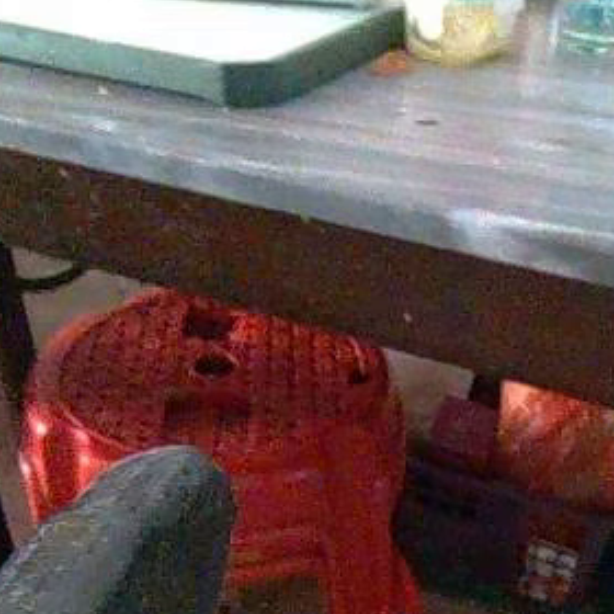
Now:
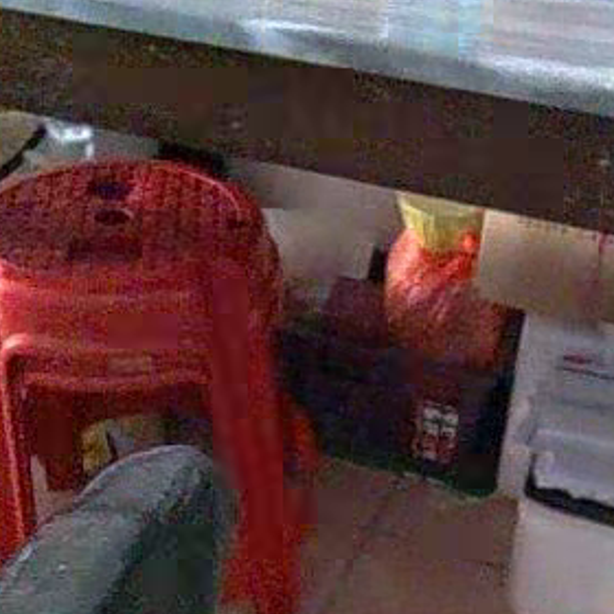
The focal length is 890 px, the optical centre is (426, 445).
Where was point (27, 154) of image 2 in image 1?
hidden
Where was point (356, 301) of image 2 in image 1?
[466, 426]
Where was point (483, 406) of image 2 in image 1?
[607, 549]
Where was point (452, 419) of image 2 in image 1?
[570, 561]
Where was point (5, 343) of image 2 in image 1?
hidden
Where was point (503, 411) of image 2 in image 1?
out of view
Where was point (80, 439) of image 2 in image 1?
hidden
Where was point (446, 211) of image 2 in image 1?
hidden
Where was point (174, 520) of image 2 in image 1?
on the gripper
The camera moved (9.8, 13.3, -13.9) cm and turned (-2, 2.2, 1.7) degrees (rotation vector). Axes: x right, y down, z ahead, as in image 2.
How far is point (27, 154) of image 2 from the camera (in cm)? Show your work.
Same point in image 1: hidden, so can't triangulate
Estimated depth ≈ 119.2 cm
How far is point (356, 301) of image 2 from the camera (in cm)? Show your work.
Same point in image 1: (466, 426)
Lens distortion: small
Without the rotation = (466, 426) rotated by (2, -2.2, -1.7) degrees = (431, 394)
Disparity in y = 394 - 301 = 93 px
Pixels from centre = 394 - 445 = -51 px
Depth = (focal length × move down - pixels from centre × move ahead) / disparity = (890 × 13.3 - (-51) × (-13.9)) / 93 = (11837 - 708.9) / 93 = 11128.1 / 93 = 119.7 cm
